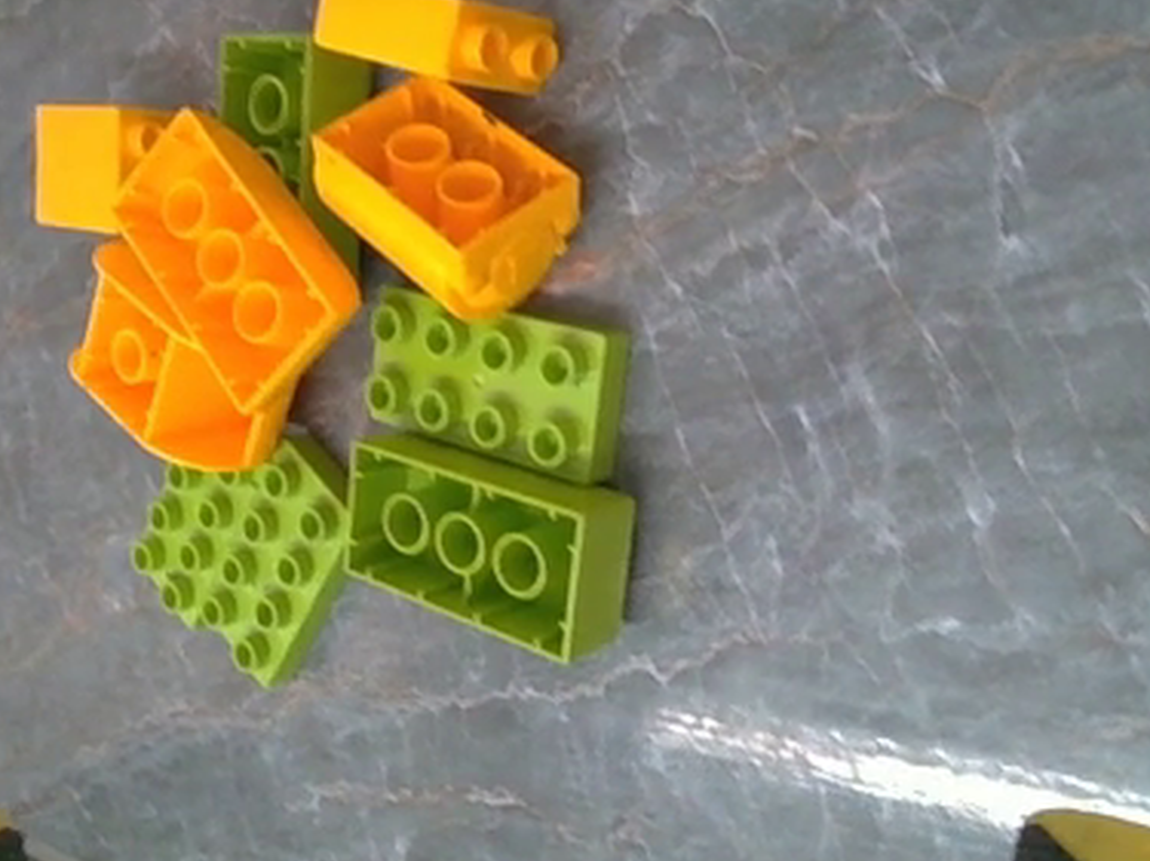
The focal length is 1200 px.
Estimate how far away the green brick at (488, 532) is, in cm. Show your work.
Actual size ~ 3.5 cm
Endpoints: (465, 619), (508, 463)
Size in pixels = sqrt((508 - 465)**2 + (619 - 463)**2) = 162 px
Depth = focal length * actual size / size in pixels = 1200 * 3.5 / 162 = 25.9 cm
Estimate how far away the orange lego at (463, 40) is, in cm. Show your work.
Actual size ~ 5.0 cm
Endpoints: (320, 7), (556, 62)
Size in pixels = sqrt((556 - 320)**2 + (62 - 7)**2) = 242 px
Depth = focal length * actual size / size in pixels = 1200 * 5.0 / 242 = 24.8 cm
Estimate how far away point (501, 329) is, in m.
0.25
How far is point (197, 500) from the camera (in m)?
0.33
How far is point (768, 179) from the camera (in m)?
0.22
